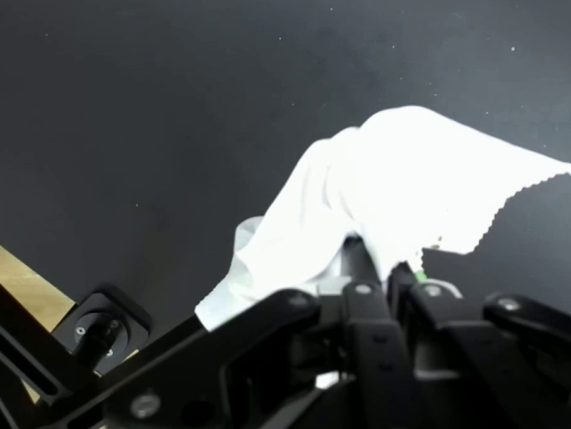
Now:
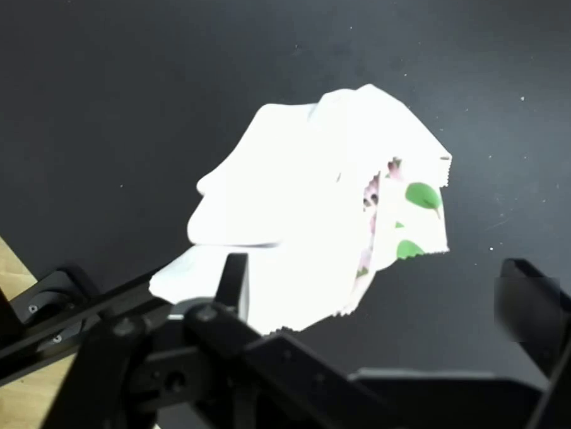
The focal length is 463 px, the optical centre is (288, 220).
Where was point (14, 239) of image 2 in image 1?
[47, 271]
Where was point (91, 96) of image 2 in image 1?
[88, 126]
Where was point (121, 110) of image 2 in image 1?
[120, 134]
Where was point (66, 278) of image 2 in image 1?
[104, 298]
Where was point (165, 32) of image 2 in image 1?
[146, 48]
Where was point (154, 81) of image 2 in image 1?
[146, 99]
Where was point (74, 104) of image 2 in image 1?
[73, 136]
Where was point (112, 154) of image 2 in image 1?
[121, 177]
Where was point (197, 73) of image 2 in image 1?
[187, 83]
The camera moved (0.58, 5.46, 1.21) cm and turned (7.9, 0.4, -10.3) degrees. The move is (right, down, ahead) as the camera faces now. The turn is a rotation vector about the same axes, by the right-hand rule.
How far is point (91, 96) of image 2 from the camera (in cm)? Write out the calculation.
In image 1: (88, 126)
Lens distortion: small
Without the rotation = (88, 126) rotated by (-7.9, -0.4, 10.3) degrees = (103, 157)
Parallax in y = 157 - 96 = 61 px
Pixels from centre = 157 - 220 = -63 px
Depth = (focal length × move down - pixels from centre × move ahead) / parallax = (463 × 5.46 - (-63) × 1.21) / 61 = (2527.98 - (-76.23)) / 61 = 2604.21 / 61 = 42.7 cm
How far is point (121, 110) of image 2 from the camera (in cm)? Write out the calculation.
In image 1: (120, 134)
Lens distortion: small
Without the rotation = (120, 134) rotated by (-7.9, -0.4, 10.3) degrees = (132, 170)
Parallax in y = 170 - 110 = 60 px
Pixels from centre = 170 - 220 = -50 px
Depth = (focal length × move down - pixels from centre × move ahead) / parallax = (463 × 5.46 - (-50) × 1.21) / 60 = (2527.98 - (-60.5)) / 60 = 2588.48 / 60 = 43.1 cm
